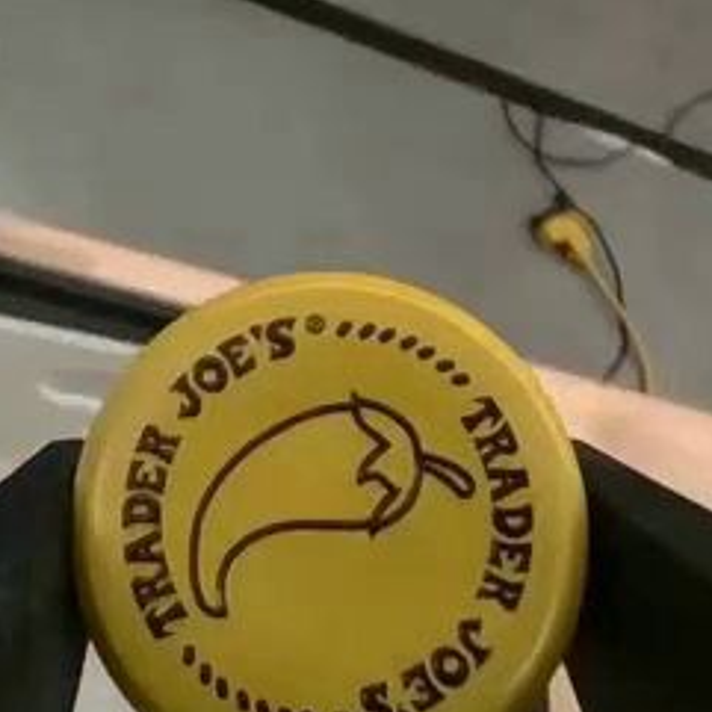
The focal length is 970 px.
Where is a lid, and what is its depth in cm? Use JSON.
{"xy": [329, 483], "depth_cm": 8.7}
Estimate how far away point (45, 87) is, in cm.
137.7
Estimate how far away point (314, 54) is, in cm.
159.0
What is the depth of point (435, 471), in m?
0.09
